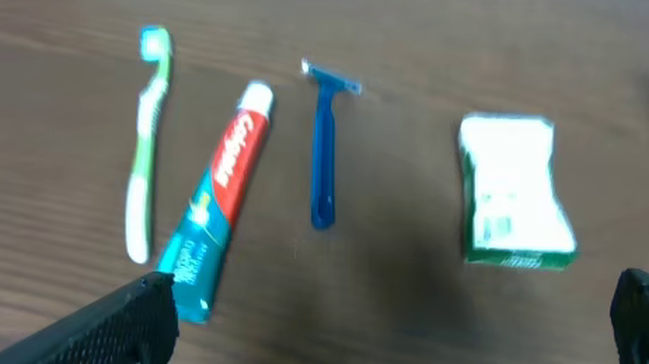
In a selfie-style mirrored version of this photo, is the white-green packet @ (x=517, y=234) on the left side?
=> yes
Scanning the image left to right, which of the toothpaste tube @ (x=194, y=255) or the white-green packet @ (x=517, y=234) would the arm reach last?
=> the white-green packet
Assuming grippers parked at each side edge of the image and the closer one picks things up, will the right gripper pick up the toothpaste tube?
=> no
